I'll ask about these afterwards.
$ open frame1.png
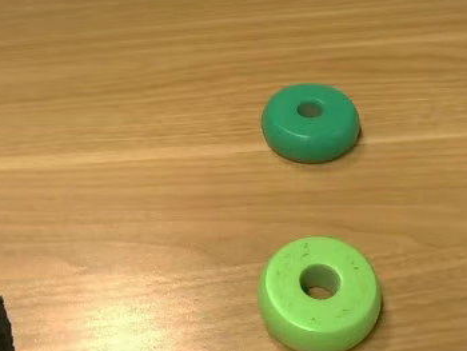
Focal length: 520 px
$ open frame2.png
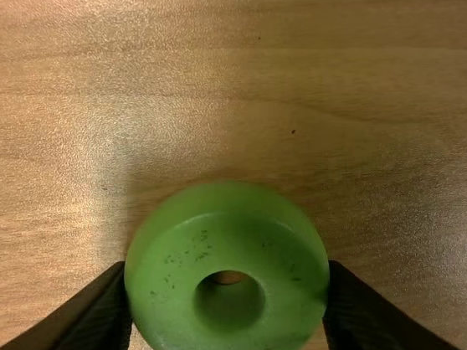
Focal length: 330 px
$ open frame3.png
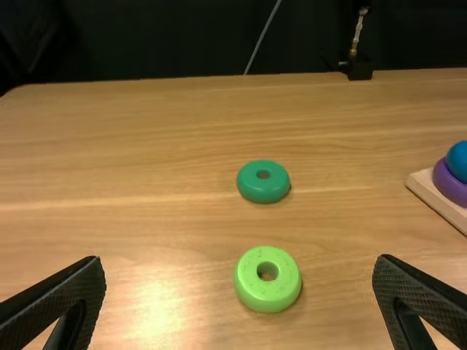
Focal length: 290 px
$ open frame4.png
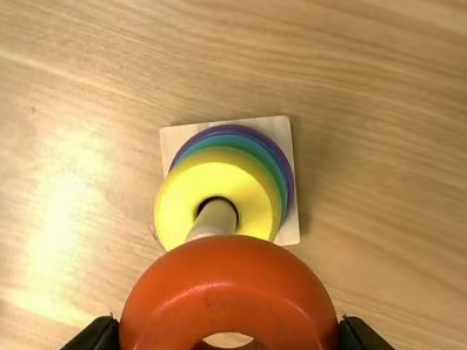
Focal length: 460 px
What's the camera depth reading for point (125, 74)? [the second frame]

Roughly 8.1 centimeters

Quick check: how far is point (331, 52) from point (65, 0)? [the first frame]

Roughly 24.7 centimeters

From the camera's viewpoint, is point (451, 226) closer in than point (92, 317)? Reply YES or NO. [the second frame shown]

NO

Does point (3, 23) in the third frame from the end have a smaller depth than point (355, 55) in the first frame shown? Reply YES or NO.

YES

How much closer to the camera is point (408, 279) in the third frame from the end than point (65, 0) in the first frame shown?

36.2 centimeters

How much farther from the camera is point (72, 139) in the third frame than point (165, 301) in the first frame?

16.5 centimeters

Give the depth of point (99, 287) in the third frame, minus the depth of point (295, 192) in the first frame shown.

-20.8 centimeters

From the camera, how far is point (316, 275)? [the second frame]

Roughly 8.1 centimeters

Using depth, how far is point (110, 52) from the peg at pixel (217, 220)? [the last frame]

Roughly 19.5 centimeters

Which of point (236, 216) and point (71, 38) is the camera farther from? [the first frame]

Point (71, 38)

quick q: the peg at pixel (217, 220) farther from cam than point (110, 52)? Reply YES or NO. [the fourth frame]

NO

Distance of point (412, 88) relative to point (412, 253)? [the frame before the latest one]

Roughly 39.9 centimeters

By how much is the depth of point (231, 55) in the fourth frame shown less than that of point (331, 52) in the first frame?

7.6 centimeters

